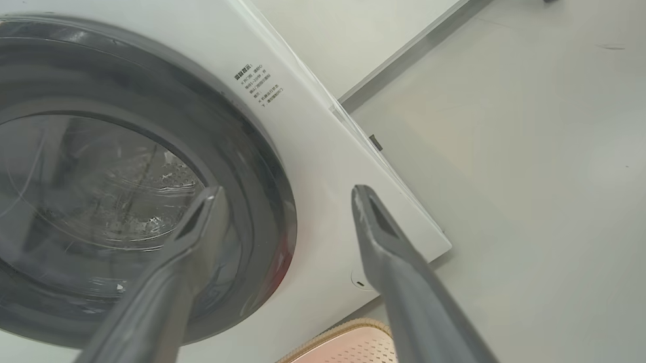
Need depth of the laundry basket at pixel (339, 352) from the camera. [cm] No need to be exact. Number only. 50
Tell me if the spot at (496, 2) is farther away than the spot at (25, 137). yep
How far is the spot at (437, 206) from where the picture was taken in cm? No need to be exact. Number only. 66
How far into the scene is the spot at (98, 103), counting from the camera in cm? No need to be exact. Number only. 30
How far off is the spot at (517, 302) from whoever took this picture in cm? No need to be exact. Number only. 47
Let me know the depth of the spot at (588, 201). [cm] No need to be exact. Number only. 49
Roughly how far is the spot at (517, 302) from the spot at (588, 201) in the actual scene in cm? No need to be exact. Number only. 18
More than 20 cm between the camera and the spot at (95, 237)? yep
